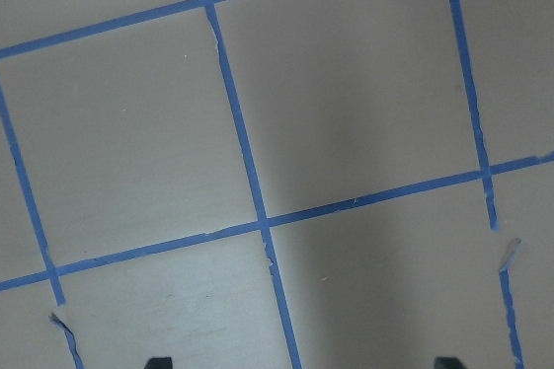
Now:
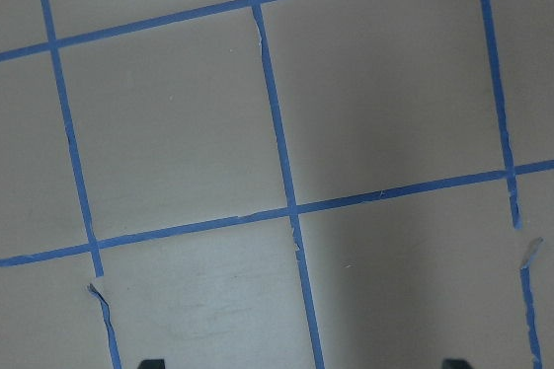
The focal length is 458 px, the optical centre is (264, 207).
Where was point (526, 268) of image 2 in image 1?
[505, 270]
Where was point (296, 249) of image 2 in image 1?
[270, 264]
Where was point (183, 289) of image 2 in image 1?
[152, 313]
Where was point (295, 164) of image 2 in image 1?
[263, 175]
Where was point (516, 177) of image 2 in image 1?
[492, 177]
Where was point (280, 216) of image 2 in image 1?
[251, 230]
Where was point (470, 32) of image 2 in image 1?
[440, 26]
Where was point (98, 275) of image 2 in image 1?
[59, 304]
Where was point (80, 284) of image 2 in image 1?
[41, 314]
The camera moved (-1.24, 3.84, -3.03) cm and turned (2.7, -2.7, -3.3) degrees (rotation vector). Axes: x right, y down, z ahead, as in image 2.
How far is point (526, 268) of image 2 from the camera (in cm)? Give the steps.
In image 1: (505, 270)
Lens distortion: small
Without the rotation = (505, 270) rotated by (-2.7, 2.7, 3.3) degrees = (531, 309)
Parallax in y = 309 − 268 = 41 px
Pixels from centre = 309 − 207 = 102 px
Depth = (focal length × move down − pixels from centre × move ahead) / parallax = (458 × 3.84 − 102 × (-3.03)) / 41 = (1758.72 − (-309.06)) / 41 = 2067.78 / 41 = 50.4 cm
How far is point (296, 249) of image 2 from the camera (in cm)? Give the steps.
In image 1: (270, 264)
Lens distortion: small
Without the rotation = (270, 264) rotated by (-2.7, 2.7, 3.3) degrees = (288, 287)
Parallax in y = 287 − 249 = 38 px
Pixels from centre = 287 − 207 = 80 px
Depth = (focal length × move down − pixels from centre × move ahead) / parallax = (458 × 3.84 − 80 × (-3.03)) / 38 = (1758.72 − (-242.4)) / 38 = 2001.12 / 38 = 52.7 cm
